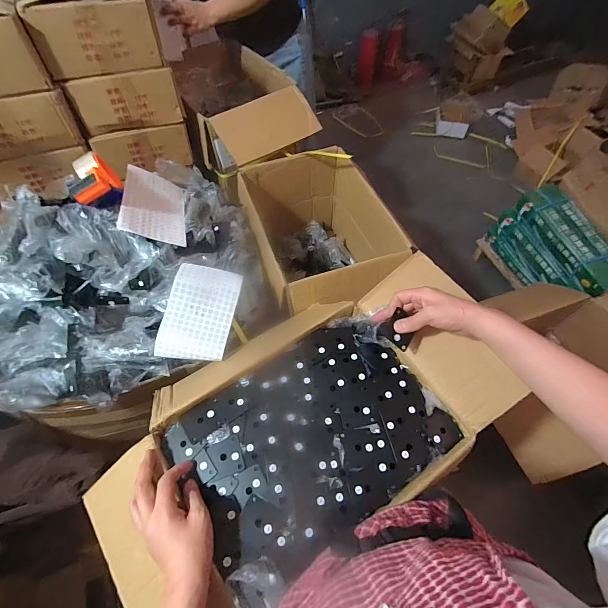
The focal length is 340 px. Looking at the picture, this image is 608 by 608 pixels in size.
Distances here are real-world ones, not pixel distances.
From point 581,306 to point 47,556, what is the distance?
192.2cm

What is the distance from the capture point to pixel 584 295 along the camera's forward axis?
128.0cm

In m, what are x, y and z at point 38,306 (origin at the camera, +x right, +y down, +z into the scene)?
(-0.509, 0.005, 0.645)

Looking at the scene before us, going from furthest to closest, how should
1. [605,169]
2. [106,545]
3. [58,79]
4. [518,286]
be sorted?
[518,286] → [605,169] → [58,79] → [106,545]

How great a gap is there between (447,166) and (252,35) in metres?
1.318

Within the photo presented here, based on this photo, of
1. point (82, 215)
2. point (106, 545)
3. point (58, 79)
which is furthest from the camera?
point (58, 79)

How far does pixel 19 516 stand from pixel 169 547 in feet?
2.653

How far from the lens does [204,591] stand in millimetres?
383

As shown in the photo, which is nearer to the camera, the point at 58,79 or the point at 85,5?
the point at 85,5

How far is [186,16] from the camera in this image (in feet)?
3.093

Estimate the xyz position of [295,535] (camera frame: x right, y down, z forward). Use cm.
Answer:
(-1.2, 31.5, 45.7)

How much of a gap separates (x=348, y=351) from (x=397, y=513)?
0.254m

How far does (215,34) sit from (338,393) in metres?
1.375

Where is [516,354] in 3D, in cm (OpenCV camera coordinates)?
(27.5, 6.5, 43.5)

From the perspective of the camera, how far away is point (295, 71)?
3.983ft

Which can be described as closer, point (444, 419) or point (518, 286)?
point (444, 419)

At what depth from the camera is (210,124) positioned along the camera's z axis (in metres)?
0.914

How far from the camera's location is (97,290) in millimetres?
676

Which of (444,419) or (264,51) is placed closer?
(444,419)

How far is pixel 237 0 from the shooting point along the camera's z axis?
96.3 centimetres

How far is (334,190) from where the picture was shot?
3.516ft

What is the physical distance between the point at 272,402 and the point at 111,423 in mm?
492

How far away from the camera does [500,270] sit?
167.6cm
